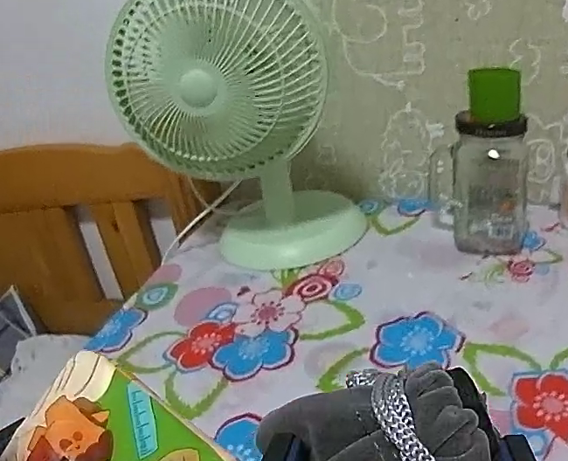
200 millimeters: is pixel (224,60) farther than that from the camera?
yep
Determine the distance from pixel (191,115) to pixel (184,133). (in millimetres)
around 22 millimeters
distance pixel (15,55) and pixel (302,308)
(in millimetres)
around 683 millimeters
